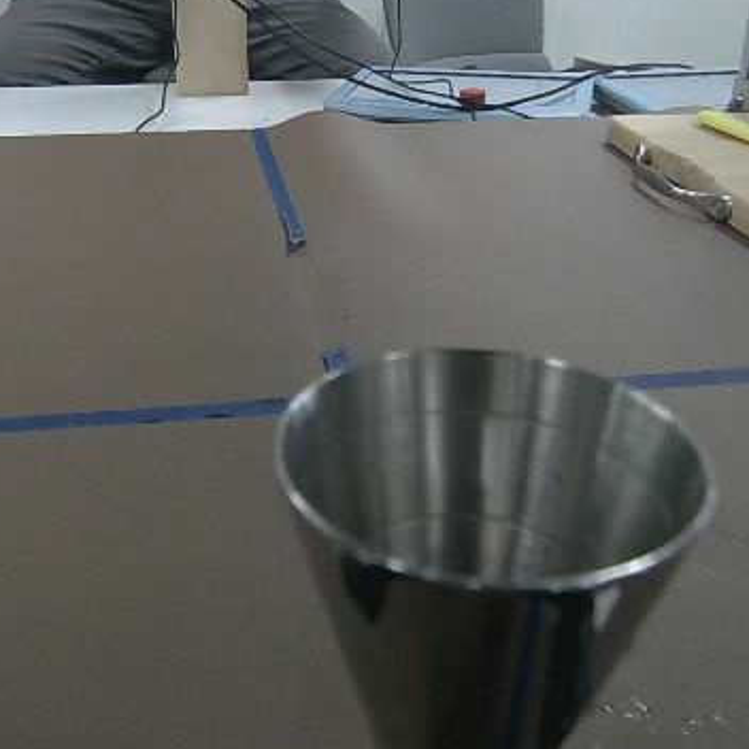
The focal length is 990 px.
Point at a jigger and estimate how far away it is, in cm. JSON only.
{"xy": [498, 505], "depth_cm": 13.2}
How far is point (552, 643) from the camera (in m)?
0.10
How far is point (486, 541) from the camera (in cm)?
13.3
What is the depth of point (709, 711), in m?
0.23
